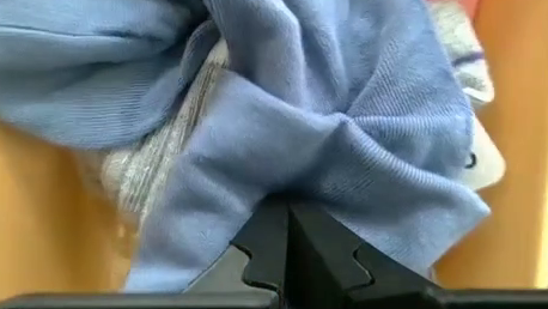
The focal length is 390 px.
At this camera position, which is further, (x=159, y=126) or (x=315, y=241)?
(x=159, y=126)

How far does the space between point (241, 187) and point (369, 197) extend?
0.032 m

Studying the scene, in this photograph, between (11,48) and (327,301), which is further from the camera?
(11,48)

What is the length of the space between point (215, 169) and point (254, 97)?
0.80 inches

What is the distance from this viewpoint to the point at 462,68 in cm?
10.9

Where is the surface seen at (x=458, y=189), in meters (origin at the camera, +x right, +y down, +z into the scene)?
(0.047, 0.009, 0.101)

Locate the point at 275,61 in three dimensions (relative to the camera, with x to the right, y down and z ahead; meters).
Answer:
(0.000, -0.023, 0.097)

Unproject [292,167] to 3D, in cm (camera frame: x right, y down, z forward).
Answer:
(0.4, 0.3, 9.7)

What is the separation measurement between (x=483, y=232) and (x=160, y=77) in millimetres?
103

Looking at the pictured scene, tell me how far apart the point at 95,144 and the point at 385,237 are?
85 mm

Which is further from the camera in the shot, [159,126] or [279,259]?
[159,126]

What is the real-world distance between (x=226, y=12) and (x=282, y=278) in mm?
66

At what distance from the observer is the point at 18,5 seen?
0.335 feet

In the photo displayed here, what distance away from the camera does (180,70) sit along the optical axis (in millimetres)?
111

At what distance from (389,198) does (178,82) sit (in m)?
0.066

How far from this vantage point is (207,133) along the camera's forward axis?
0.097 meters

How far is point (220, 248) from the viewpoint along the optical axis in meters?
0.098

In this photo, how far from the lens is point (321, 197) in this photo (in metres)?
0.101

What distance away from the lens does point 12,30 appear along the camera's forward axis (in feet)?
0.332

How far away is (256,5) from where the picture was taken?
9.4 centimetres

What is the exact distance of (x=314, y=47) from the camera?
10.3 cm
